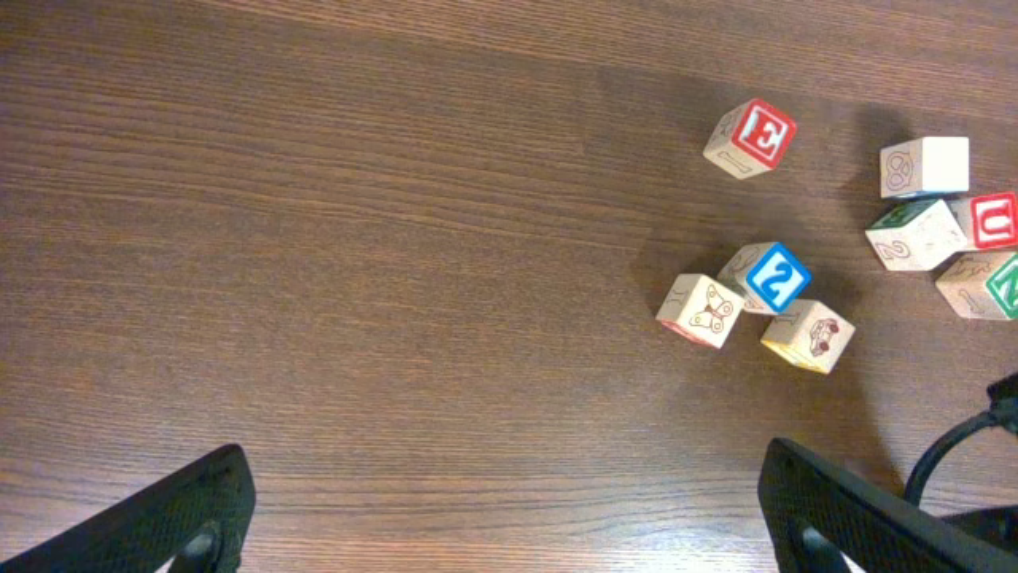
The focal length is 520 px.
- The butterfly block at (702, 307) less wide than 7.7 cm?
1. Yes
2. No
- 1
